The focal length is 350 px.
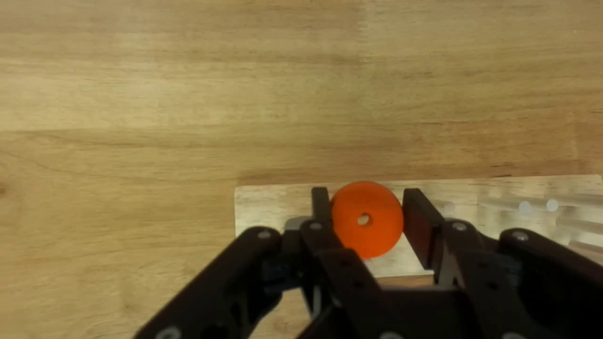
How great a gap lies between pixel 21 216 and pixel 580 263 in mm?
252

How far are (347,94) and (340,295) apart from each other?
0.143 m

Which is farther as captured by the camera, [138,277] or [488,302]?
[138,277]

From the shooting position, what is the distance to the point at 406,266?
0.194m

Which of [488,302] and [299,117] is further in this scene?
[299,117]

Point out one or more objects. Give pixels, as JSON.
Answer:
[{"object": "orange ring", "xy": [368, 225]}]

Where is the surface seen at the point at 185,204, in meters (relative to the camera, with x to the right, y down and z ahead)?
(-0.067, 0.019, 0.196)

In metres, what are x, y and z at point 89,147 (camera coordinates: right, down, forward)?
(-0.119, -0.013, 0.192)

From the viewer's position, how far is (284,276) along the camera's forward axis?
118mm

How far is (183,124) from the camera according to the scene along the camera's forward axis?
196 millimetres

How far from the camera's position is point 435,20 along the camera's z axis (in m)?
0.209

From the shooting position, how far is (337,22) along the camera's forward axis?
204 millimetres

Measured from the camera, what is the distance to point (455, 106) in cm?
20.9

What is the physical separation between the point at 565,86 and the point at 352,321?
8.83 inches

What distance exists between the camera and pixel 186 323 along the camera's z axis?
82 millimetres

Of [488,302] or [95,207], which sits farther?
[95,207]

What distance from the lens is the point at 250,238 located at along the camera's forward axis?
0.381ft

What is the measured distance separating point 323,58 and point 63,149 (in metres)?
0.155
